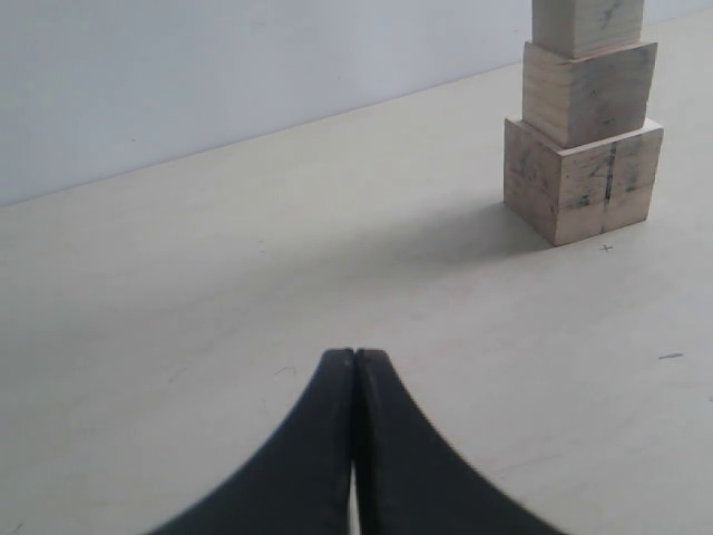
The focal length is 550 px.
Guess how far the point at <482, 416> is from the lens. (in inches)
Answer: 12.1 inches
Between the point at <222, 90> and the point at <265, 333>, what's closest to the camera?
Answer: The point at <265, 333>
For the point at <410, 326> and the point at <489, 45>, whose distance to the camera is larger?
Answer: The point at <489, 45>
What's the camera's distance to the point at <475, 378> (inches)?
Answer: 13.0 inches
